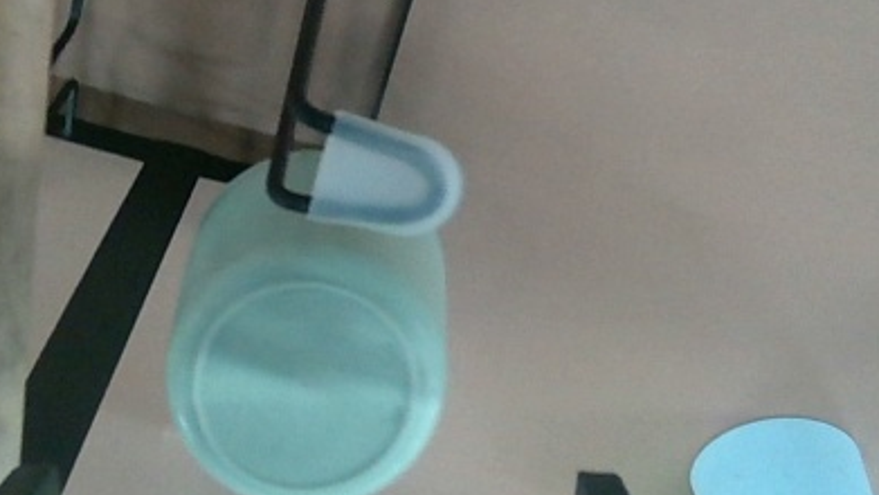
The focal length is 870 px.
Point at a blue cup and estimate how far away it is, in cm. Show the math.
Pixel: (306, 345)
Edge pixels: (178, 305), (441, 393)
Size in the image = √((441 - 178)² + (393 - 305)²) = 277 px
Real size ≈ 6.9 cm
Depth = focal length · real size / size in the image = 870 · 6.9 / 277 = 21.7 cm
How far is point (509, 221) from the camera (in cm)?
33.6
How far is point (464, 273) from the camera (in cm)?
35.2
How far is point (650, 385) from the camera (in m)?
0.381
